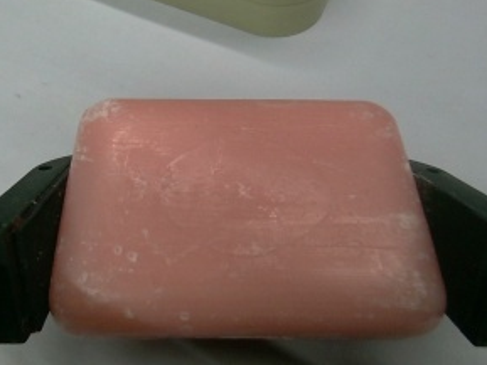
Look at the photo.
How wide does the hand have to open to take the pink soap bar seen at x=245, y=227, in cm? It measures about 4.8 cm.
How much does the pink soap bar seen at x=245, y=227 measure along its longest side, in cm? I'd guess 7.1 cm.
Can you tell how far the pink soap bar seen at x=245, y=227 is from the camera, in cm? Roughly 6.9 cm from the viewpoint.
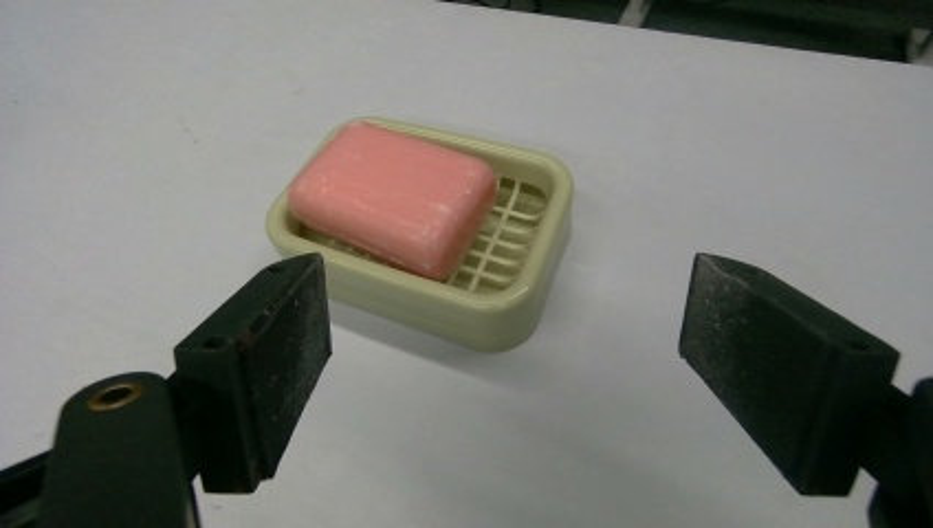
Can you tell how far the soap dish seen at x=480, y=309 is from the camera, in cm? Roughly 17.3 cm from the viewpoint.
